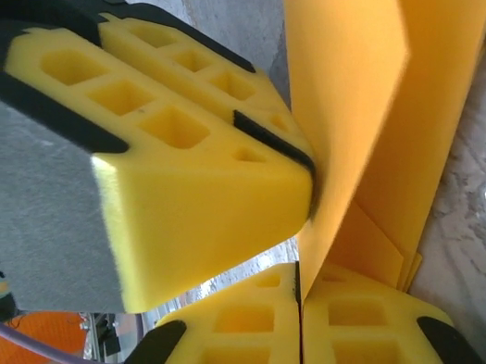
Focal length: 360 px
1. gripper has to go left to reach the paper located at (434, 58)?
no
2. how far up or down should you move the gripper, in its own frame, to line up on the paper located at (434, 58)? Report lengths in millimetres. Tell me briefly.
Estimate: 58 mm up.
